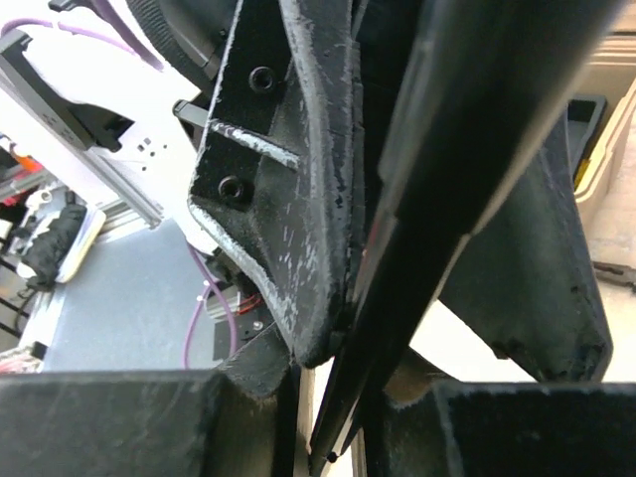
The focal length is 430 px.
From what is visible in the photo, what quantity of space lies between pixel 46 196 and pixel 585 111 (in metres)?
1.38

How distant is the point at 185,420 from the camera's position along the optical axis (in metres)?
0.04

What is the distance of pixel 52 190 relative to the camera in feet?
4.29

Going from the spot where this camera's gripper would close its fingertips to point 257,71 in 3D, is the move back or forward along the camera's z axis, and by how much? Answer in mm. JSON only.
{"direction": "back", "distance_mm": 37}

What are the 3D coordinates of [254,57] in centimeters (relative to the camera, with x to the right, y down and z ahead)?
(-1.6, -4.6, 11.2)

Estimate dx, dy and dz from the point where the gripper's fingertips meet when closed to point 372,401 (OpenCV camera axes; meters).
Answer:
(0.006, 0.002, -0.068)

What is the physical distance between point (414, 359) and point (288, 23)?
73 millimetres

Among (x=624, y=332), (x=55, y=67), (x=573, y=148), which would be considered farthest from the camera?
(x=573, y=148)

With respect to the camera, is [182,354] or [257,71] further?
[182,354]

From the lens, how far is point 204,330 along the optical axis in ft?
2.31

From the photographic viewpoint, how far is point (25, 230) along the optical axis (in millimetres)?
1251

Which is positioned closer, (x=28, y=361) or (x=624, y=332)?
(x=624, y=332)

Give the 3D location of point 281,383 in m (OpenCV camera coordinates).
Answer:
(-0.007, 0.026, 0.079)

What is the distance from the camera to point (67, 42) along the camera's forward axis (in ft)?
1.09

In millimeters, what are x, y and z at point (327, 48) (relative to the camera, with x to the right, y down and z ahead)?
(2, -35, 81)

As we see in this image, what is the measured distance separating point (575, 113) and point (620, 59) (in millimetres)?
78

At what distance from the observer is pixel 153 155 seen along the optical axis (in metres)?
0.47

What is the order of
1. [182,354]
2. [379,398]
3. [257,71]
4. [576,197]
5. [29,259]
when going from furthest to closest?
1. [29,259]
2. [182,354]
3. [576,197]
4. [257,71]
5. [379,398]

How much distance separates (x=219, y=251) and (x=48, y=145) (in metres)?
0.68

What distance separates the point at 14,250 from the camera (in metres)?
1.25

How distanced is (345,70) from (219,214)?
49mm

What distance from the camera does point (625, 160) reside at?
1.904 ft

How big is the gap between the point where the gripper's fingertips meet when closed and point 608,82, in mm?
522

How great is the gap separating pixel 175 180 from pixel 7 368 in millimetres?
636

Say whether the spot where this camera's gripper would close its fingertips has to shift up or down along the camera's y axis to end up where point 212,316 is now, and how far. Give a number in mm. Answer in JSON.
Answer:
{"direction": "down", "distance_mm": 100}

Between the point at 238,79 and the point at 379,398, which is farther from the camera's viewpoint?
the point at 238,79

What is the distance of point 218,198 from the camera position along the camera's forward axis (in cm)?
11.3
